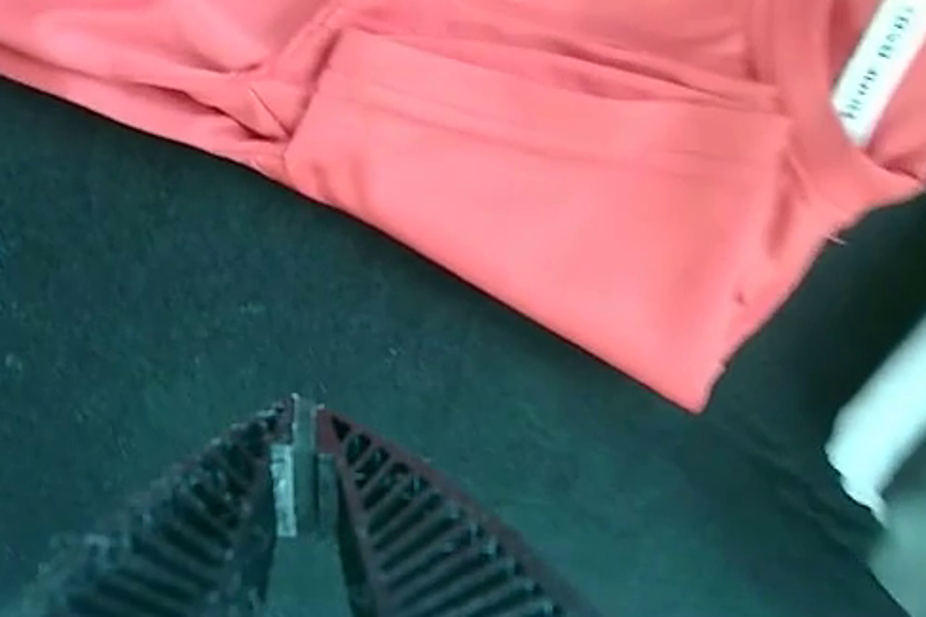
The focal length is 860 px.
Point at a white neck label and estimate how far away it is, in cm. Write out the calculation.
Location: (885, 46)
Edge pixels: (866, 29), (918, 52)
Span in the image = √((918 − 866)² + (52 − 29)²) = 57 px
Actual span ≈ 1.4 cm
Depth = focal length × actual span ÷ span in the image = 860 × 1.4 ÷ 57 = 21.1 cm
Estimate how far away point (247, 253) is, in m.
0.238
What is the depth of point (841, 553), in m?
0.273
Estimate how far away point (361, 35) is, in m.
0.217
